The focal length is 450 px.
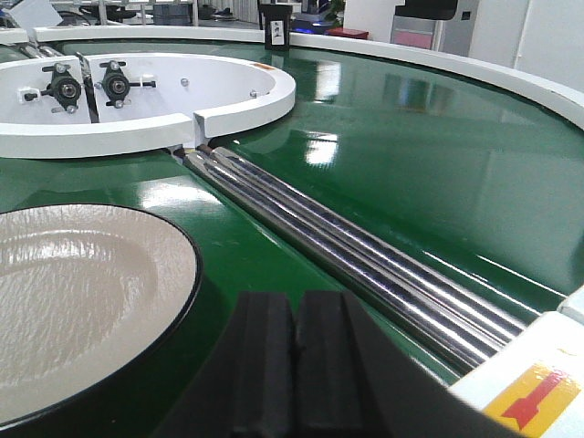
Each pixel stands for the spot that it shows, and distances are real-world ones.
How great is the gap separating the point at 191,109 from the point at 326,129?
1.598 ft

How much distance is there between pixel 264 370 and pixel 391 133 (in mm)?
673

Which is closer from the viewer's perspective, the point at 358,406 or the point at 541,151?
the point at 358,406

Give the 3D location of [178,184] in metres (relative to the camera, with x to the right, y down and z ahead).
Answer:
(-0.130, -0.022, 0.519)

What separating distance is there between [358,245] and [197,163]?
25.6 cm

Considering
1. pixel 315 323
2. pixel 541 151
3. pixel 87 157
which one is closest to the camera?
pixel 315 323

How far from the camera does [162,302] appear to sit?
29.0 centimetres

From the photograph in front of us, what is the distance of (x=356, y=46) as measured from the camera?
1.400 meters

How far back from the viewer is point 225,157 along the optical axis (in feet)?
1.958

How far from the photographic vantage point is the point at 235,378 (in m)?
0.079

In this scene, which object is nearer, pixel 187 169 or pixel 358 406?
pixel 358 406

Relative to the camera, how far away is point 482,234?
1.441 feet

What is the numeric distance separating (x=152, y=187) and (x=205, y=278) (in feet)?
0.629

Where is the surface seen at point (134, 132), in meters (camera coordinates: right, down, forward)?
(-0.203, -0.093, 0.586)

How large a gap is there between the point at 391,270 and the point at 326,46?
3.971 feet

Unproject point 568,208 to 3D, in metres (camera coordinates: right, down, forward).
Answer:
(0.304, 0.005, 0.497)

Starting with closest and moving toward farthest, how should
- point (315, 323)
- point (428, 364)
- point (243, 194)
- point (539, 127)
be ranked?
1. point (315, 323)
2. point (428, 364)
3. point (243, 194)
4. point (539, 127)

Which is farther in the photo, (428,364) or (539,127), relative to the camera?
(539,127)

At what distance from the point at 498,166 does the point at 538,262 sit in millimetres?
236

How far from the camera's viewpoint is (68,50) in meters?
1.294

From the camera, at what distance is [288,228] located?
1.432 ft

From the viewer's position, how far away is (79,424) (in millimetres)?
247

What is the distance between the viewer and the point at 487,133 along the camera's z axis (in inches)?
28.88
